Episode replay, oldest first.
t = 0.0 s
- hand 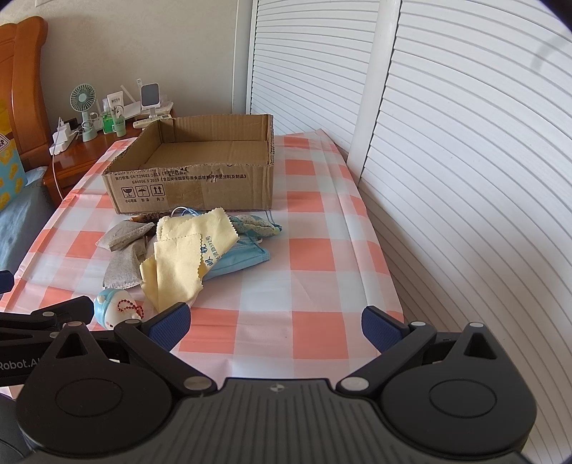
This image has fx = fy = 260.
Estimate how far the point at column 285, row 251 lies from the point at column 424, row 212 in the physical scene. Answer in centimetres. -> 25.0
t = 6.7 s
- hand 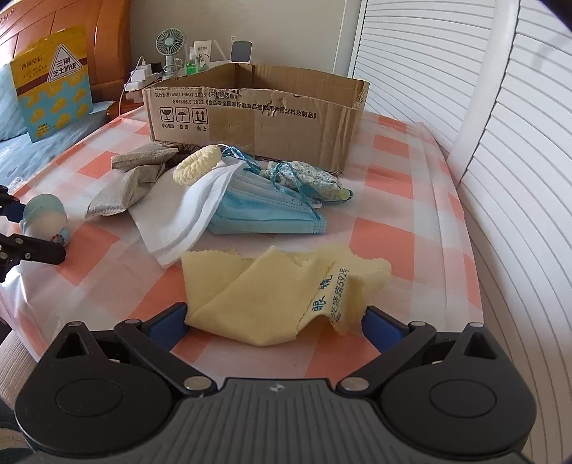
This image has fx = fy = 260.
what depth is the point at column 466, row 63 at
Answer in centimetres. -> 30.3
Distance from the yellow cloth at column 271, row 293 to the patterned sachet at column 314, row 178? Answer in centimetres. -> 10.9
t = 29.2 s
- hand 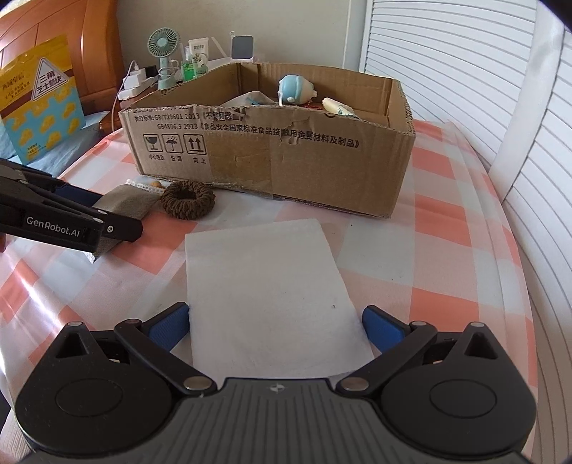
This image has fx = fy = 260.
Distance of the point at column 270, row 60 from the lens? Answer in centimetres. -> 81.3
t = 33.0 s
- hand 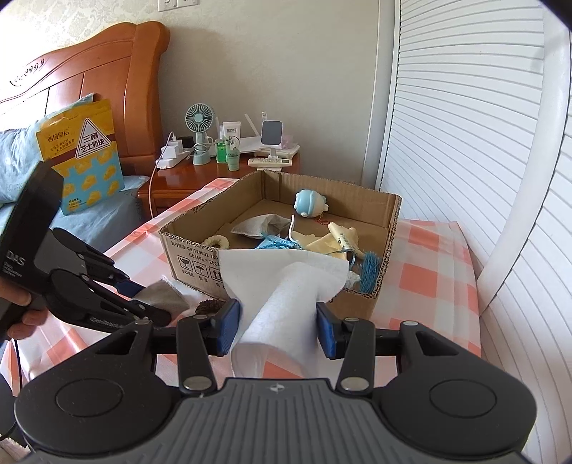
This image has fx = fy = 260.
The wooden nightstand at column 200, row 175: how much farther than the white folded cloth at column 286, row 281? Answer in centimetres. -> 62.9
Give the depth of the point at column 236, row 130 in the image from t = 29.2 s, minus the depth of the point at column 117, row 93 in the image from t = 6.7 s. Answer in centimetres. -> -51.6
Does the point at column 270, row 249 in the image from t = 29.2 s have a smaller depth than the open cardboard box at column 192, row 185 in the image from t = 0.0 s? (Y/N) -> Y
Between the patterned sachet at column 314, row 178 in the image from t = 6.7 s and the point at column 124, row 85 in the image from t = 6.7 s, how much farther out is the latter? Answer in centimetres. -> 47.4
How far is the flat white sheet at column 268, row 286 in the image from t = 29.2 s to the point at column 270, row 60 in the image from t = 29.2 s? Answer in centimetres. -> 96.6
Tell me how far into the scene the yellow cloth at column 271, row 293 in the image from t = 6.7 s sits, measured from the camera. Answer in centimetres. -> 13.8
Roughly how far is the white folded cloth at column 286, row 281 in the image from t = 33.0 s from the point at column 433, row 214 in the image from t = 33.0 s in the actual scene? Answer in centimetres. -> 57.7
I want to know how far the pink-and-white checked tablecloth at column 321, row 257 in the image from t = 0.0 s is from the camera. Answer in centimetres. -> 33.3
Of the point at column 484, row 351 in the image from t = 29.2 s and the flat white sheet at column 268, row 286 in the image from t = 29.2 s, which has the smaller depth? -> point at column 484, row 351 in the image from t = 29.2 s
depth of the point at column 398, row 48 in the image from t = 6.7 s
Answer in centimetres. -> 52.2
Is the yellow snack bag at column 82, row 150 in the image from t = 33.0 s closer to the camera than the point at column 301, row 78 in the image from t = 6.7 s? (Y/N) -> N
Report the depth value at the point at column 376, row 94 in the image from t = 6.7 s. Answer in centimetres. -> 69.4
